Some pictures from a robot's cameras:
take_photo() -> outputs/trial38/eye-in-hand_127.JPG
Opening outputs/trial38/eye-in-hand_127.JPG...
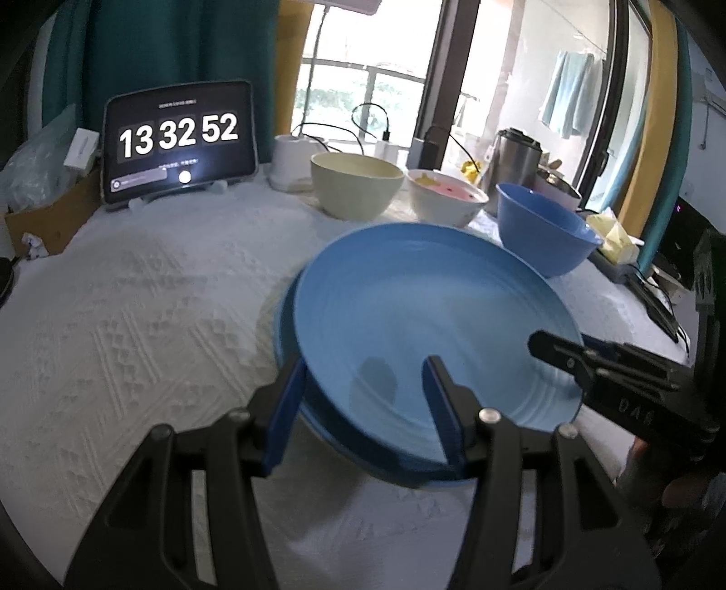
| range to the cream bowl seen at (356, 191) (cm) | 29.3 |
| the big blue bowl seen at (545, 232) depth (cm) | 25.1 |
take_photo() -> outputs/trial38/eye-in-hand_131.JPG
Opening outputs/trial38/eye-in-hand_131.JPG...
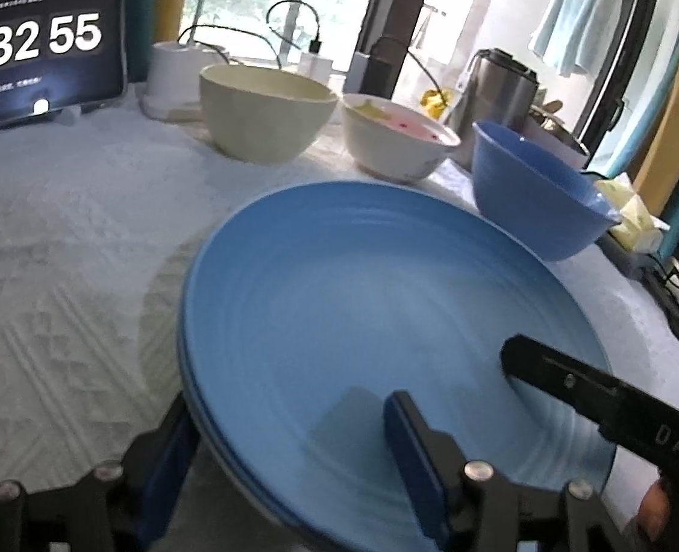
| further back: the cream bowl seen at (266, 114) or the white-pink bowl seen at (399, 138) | white-pink bowl |
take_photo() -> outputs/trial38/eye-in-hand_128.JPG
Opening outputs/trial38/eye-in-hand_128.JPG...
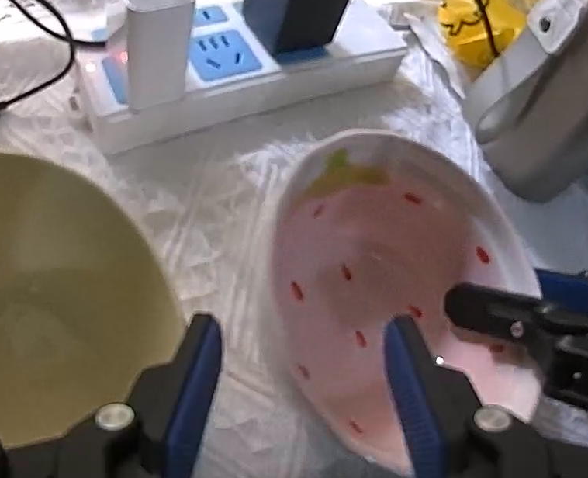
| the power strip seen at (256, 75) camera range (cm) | 22.2 |
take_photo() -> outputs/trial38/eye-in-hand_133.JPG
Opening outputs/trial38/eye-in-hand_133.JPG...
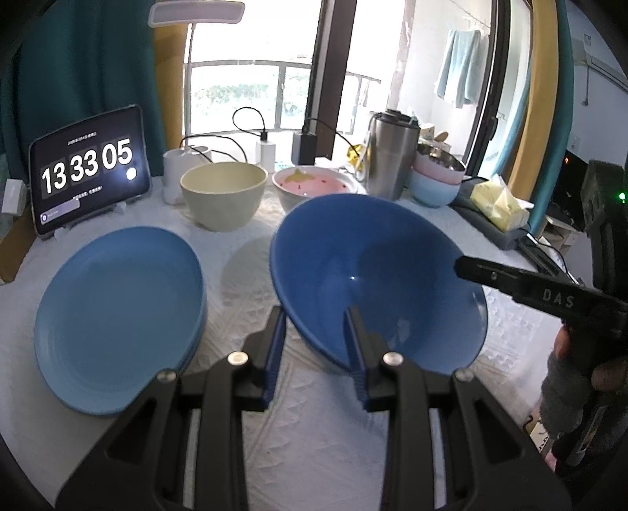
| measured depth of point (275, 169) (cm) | 43.4 |
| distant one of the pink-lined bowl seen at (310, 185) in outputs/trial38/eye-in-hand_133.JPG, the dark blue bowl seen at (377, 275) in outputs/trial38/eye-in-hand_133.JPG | pink-lined bowl |
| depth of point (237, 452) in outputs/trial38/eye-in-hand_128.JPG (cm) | 16.5 |
